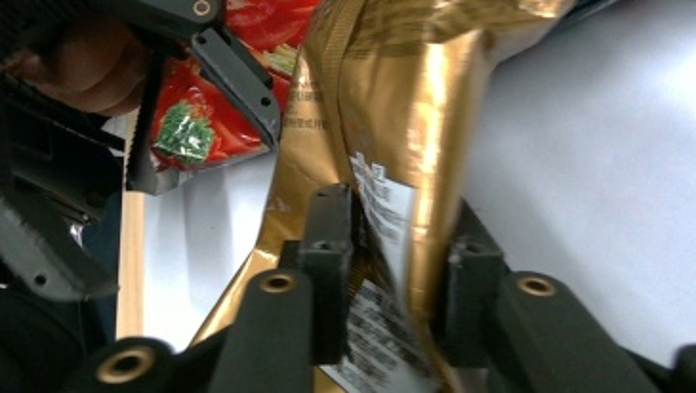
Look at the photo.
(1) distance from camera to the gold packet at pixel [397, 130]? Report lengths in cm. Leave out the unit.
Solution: 6.9
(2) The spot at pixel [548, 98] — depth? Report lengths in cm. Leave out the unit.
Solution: 13.2
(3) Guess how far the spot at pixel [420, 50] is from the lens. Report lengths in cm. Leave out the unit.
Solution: 6.6
